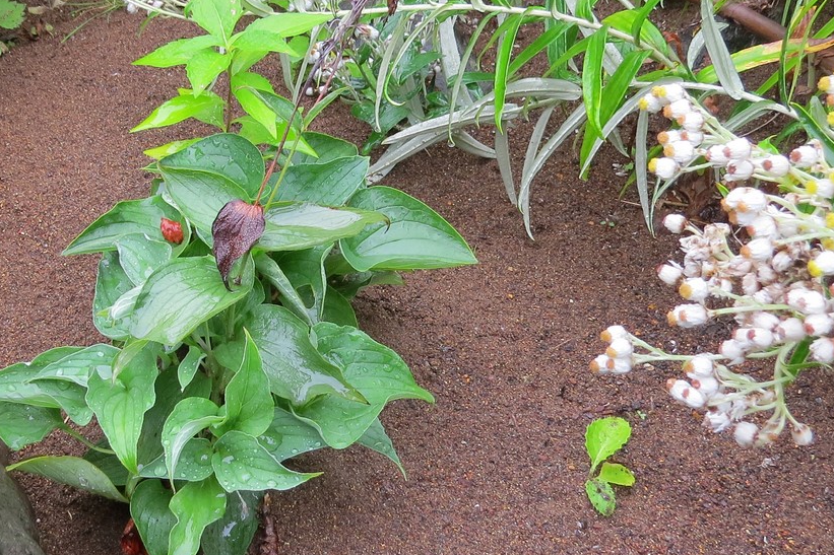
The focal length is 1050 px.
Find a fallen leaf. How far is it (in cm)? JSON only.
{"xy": [235, 234], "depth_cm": 49.4}
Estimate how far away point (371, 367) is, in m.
0.547
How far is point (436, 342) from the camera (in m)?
0.677
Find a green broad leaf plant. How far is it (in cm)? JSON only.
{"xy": [222, 343], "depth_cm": 55.2}
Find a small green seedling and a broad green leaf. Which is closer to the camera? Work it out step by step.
Small green seedling: at (599, 463), depth ≈ 60.7 cm
Broad green leaf: at (313, 225), depth ≈ 50.9 cm
Depths: 50.9 < 60.7
Closer: broad green leaf
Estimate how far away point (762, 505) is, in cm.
57.7
